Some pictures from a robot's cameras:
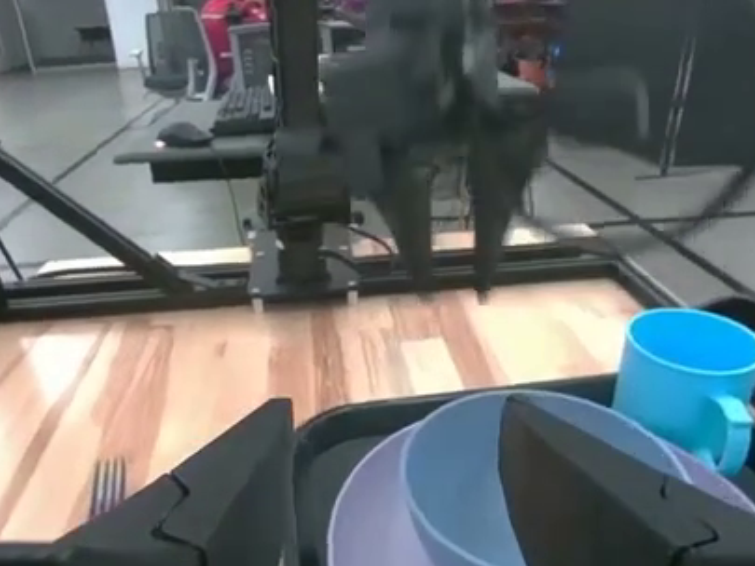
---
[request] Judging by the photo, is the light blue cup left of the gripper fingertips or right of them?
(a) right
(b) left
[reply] (a)
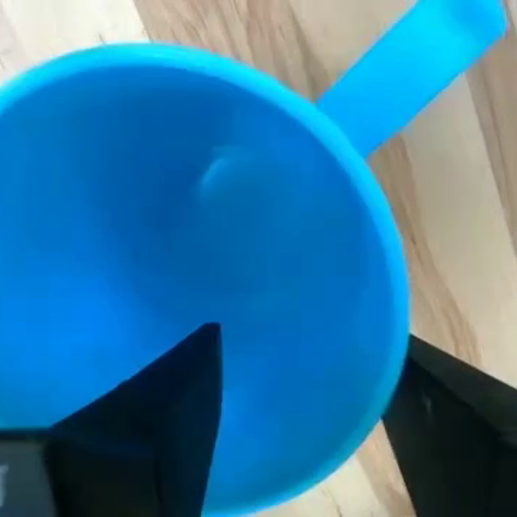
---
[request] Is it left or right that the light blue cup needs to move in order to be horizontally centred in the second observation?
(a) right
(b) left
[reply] (a)
